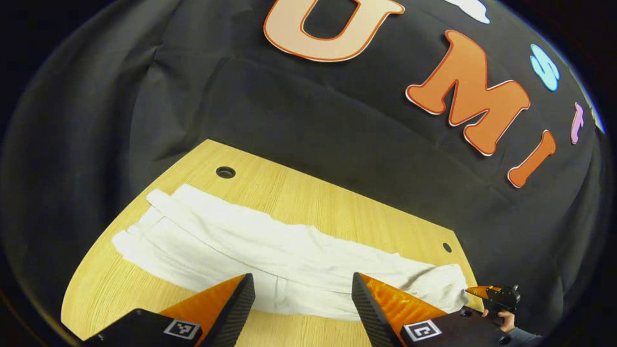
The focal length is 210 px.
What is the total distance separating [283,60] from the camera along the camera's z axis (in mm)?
458

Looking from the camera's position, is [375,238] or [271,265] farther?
[375,238]

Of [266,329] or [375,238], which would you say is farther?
[375,238]

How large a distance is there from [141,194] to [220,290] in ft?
1.382

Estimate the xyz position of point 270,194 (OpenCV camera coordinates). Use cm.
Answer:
(-10.2, 6.5, 53.9)

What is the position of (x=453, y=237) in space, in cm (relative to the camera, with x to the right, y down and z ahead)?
(67.0, 31.4, 71.5)

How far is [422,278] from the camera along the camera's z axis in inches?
15.32

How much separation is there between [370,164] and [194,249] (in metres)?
0.542

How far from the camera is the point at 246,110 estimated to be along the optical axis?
57.2 centimetres

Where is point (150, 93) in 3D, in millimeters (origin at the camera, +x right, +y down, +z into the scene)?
(-465, -290, 425)

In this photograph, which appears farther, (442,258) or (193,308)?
(442,258)

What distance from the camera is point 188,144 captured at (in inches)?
23.03

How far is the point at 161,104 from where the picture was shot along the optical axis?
46.0 cm

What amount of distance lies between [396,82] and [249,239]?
521 millimetres

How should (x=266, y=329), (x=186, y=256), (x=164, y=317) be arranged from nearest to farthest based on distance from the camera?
(x=164, y=317)
(x=266, y=329)
(x=186, y=256)

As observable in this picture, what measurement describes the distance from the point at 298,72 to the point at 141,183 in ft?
2.097

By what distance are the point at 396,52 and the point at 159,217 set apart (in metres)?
0.657

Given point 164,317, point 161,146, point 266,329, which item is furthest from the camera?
point 161,146

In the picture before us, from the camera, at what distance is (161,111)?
470mm

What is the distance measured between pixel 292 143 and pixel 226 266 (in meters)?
0.446

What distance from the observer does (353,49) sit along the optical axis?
1.267 ft

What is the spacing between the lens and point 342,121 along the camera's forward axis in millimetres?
544

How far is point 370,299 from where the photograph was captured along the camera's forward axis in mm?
92
